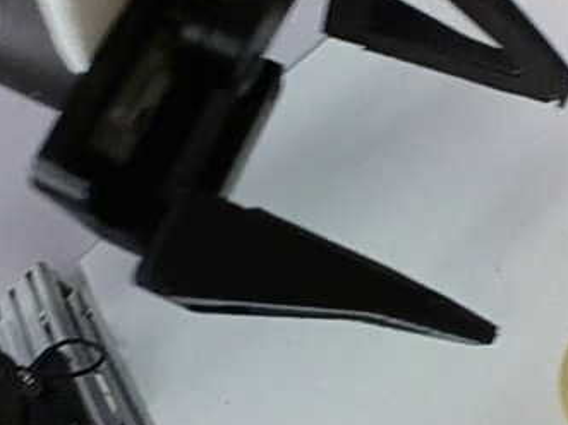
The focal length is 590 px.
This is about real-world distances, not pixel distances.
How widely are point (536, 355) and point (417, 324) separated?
26.4 centimetres

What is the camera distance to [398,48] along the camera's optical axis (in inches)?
6.64

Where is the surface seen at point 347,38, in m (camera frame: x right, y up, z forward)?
(0.019, 0.054, 0.176)

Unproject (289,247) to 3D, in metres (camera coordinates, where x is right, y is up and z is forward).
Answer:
(0.001, -0.007, 0.113)

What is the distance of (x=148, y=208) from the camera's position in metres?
0.13

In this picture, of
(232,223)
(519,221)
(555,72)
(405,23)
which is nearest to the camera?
(232,223)

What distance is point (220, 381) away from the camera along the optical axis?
0.44 metres

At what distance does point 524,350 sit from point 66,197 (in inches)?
12.34

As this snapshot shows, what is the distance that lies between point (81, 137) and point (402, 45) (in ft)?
0.32

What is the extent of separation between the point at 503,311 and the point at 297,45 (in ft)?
1.16

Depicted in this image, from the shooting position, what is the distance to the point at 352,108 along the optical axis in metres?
0.53

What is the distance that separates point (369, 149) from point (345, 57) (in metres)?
0.13

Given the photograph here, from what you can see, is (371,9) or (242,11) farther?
(371,9)

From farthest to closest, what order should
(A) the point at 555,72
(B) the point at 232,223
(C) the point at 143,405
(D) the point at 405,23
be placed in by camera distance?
(C) the point at 143,405 > (D) the point at 405,23 > (A) the point at 555,72 > (B) the point at 232,223

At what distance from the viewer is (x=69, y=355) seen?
1.668ft

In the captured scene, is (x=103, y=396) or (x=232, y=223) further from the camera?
(x=103, y=396)

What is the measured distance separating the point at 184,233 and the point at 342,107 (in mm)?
446

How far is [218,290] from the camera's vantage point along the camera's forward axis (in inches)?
4.30

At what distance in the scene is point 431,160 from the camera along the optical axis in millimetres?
458

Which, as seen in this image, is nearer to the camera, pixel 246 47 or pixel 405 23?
pixel 246 47

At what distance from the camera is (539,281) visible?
0.36 m

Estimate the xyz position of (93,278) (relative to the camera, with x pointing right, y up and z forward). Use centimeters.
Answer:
(-19.2, -6.5, 57.1)

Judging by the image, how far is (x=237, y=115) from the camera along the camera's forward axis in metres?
0.15
